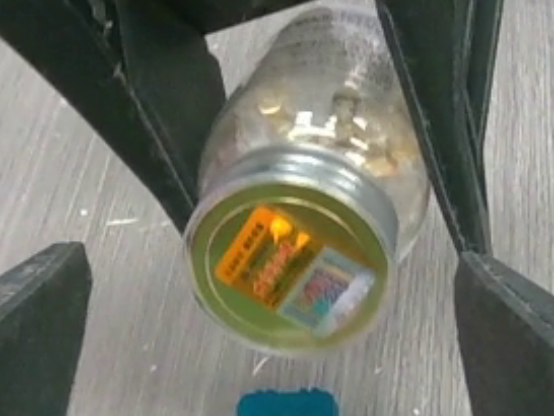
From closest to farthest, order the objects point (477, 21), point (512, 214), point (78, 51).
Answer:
point (78, 51) → point (477, 21) → point (512, 214)

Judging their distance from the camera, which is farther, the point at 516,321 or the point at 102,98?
the point at 102,98

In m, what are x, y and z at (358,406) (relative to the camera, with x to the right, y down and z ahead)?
(0.033, 0.081, 0.328)

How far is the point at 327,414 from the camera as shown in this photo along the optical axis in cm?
30.5

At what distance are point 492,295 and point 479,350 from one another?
0.012m

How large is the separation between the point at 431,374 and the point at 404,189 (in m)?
0.188

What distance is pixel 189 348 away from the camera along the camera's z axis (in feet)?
1.188

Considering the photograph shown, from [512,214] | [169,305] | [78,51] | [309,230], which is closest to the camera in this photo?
[309,230]

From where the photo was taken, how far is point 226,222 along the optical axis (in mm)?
142

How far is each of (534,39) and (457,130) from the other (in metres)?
0.272

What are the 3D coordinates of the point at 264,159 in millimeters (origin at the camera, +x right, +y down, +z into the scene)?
(-2, -9, 145)

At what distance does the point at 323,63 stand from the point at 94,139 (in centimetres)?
30.1

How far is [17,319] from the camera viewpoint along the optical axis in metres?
0.110

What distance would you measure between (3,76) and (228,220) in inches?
15.87

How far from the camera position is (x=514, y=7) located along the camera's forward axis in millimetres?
420

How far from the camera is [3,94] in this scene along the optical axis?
1.608 ft

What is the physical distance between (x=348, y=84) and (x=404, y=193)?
2.6cm

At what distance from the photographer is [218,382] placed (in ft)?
1.148

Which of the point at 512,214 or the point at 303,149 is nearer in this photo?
the point at 303,149

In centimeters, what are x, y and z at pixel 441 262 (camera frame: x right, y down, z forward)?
(7.2, 2.4, 35.2)

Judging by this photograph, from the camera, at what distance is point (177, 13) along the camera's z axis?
0.200 m

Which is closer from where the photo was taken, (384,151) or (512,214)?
(384,151)

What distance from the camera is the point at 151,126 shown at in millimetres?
169
